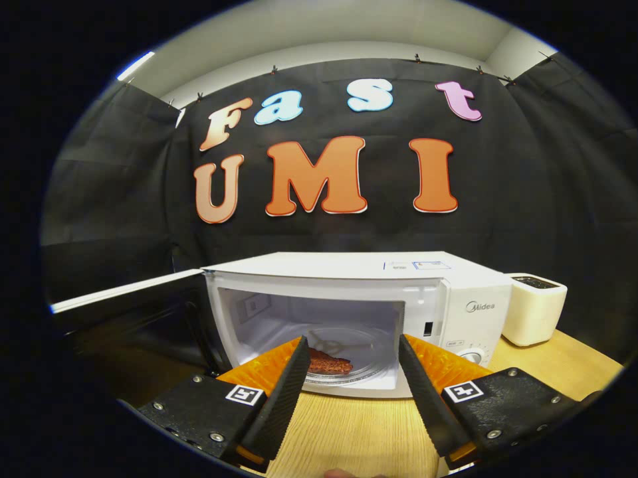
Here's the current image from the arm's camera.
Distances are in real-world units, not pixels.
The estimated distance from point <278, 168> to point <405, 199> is 444 millimeters.
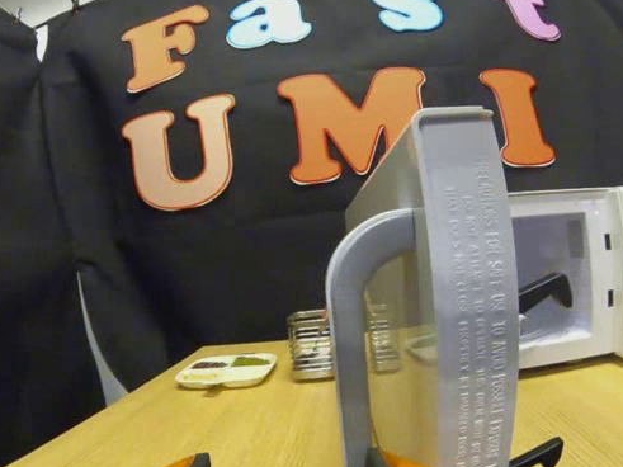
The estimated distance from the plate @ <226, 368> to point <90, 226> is 675 millimeters.
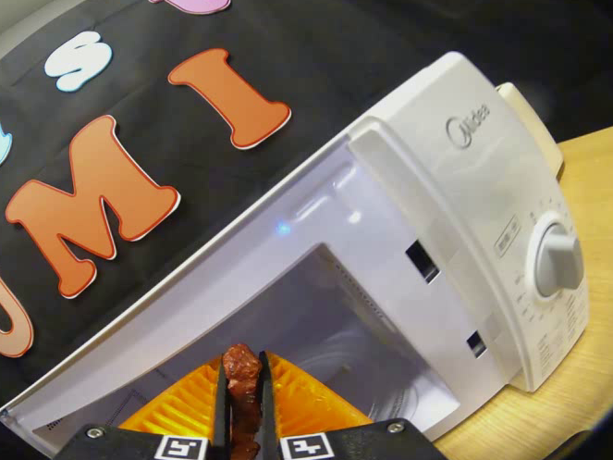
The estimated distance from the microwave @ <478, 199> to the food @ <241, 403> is 131 millimeters.
